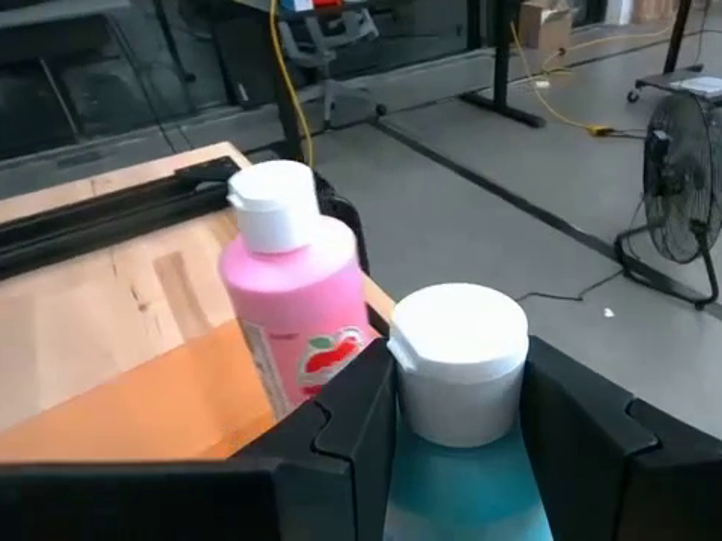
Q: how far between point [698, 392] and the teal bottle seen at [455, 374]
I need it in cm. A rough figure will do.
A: 145
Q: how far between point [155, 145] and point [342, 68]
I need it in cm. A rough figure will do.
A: 134
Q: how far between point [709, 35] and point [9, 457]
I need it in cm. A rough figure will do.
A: 467
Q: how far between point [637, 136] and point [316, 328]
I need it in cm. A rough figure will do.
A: 283
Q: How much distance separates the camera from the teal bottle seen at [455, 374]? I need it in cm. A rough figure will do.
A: 9
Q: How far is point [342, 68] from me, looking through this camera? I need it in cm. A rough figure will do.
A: 346
